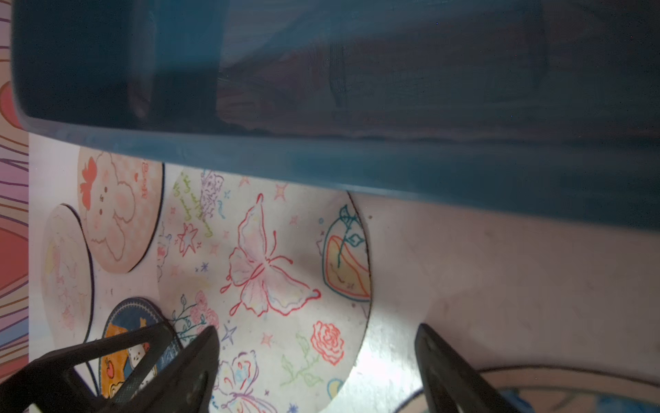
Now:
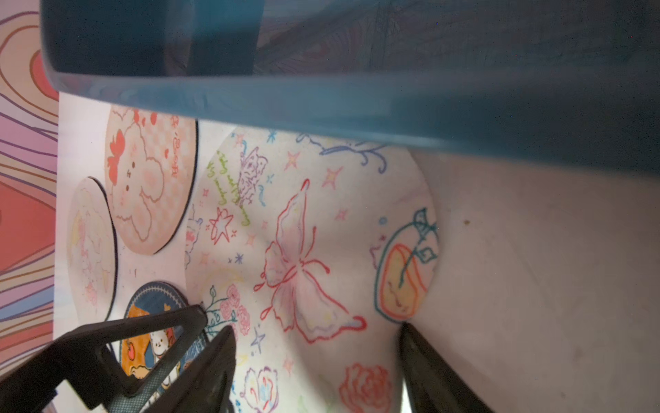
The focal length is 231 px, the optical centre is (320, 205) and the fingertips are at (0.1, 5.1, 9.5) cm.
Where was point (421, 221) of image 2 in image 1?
[345, 215]
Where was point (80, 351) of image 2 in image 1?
[46, 376]
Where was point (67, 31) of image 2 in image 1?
[36, 75]
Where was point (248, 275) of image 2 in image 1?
[213, 281]
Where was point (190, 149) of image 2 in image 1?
[157, 172]
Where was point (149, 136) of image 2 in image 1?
[119, 162]
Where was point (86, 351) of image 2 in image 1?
[53, 375]
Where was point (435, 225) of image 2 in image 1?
[355, 216]
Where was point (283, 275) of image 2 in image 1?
[250, 273]
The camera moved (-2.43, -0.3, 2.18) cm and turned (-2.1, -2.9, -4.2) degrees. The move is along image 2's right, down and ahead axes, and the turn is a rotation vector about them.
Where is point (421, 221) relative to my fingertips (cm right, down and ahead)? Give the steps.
Match in image 1: (345, 215)
Lens distortion: small
With the camera's turn undone = (345, 215) rotated by (2.1, 2.9, 4.2) degrees = (356, 209)
Parallax in x = 356 - 421 = -65 px
Pixels from centre = 356 - 320 = 36 px
Depth = (focal length * move right - pixels from centre * move ahead) / parallax = (231 * (-2.43) - 36 * 2.18) / (-65) = (-561.33 - 78.48) / (-65) = -639.81 / (-65) = 9.8 cm
Right of the camera = (x - centre x) * depth / focal length = (421 - 320) * 9.8 / 231 = 4.3 cm
Down from the camera = (y - centre y) * depth / focal length = (221 - 205) * 9.8 / 231 = 0.7 cm
From the fingertips = (right, down, depth) - fingertips = (4.3, 0.7, 9.8) - (0.1, 5.1, 9.5) = (4.2, -4.4, 0.3) cm
Would the fingertips close on that exact spot? no
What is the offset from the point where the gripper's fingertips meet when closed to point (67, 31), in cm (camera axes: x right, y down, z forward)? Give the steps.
Match in image 1: (36, 75)
Lens distortion: small
With the camera's turn undone = (36, 75) rotated by (2.1, 2.9, 4.2) degrees = (68, 52)
Parallax in y = 52 - 31 = 21 px
Pixels from centre = 52 - 205 = -153 px
Depth = (focal length * move down - pixels from centre * move ahead) / parallax = (231 * (-0.3) - (-153) * 2.18) / 21 = (-69.3 - (-333.54)) / 21 = 264.24 / 21 = 12.6 cm
Right of the camera ~ -13.8 cm
Down from the camera ~ -8.9 cm
From the fingertips = (right, down, depth) - fingertips = (-13.8, -8.9, 12.6) - (0.1, 5.1, 9.5) = (-13.9, -14.0, 3.1) cm
Would the fingertips close on that exact spot? no
